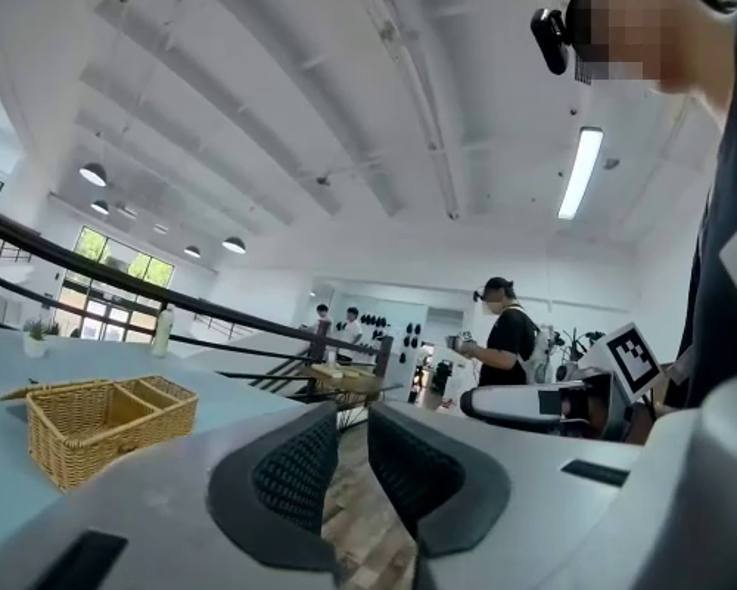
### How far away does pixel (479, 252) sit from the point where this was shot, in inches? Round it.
It's 134 in away.

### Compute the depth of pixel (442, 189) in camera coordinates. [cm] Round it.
Roughly 299 cm.

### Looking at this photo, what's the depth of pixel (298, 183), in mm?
That's 3802 mm.

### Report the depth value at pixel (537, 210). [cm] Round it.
It's about 289 cm away.

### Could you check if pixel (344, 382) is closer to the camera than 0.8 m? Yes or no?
No.

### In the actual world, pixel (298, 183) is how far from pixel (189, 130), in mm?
It's about 2322 mm.

